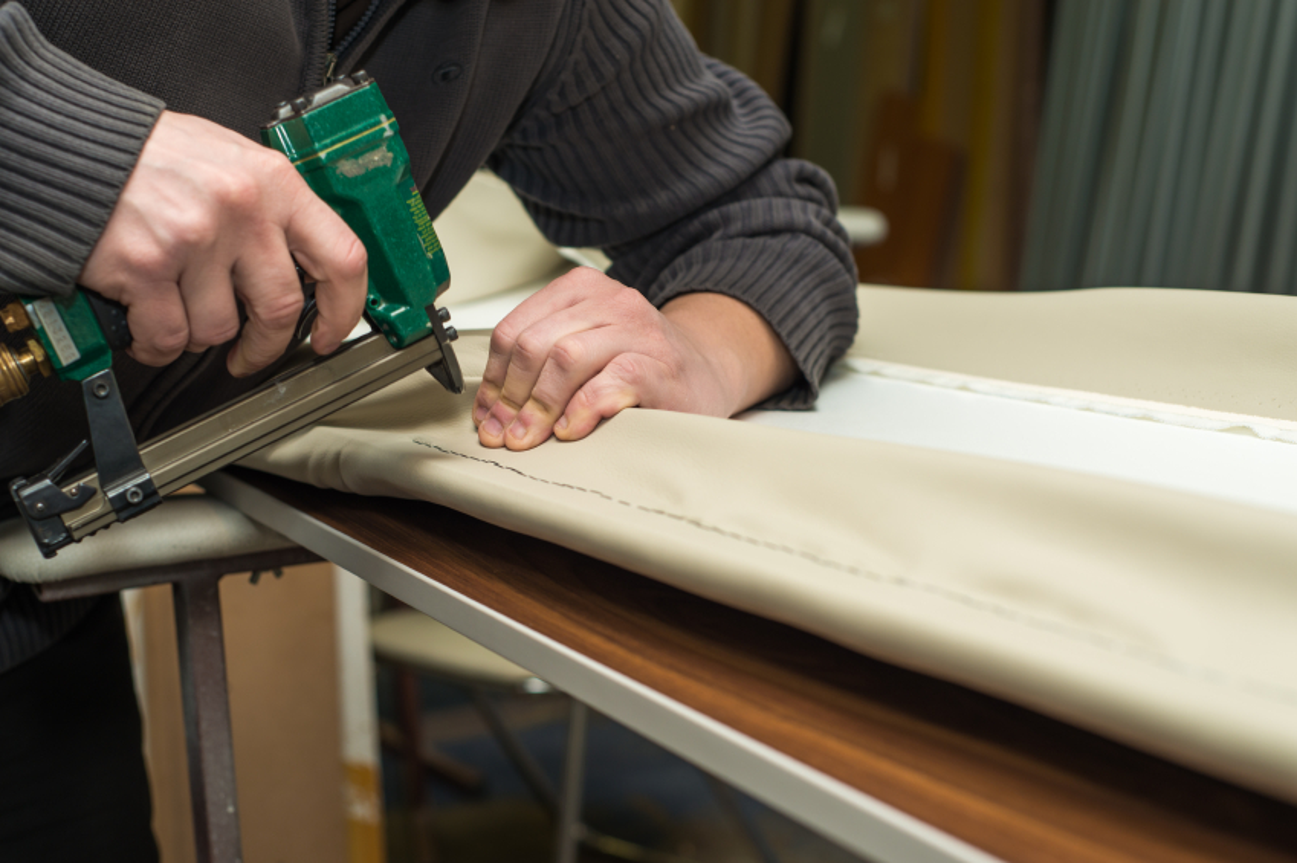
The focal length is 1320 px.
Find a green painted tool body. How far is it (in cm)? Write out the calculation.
Pixel: (368, 197)
Edges: (320, 90), (430, 332)
Apparent size = √((430 − 320)² + (332 − 90)²) = 266 px
Actual size ≈ 12.0 cm
Distance from the camera = focal length × actual size ÷ apparent size = 1320 × 12.0 ÷ 266 = 59.5 cm
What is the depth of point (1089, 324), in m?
0.768
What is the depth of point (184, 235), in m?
0.526
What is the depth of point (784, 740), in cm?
40.9
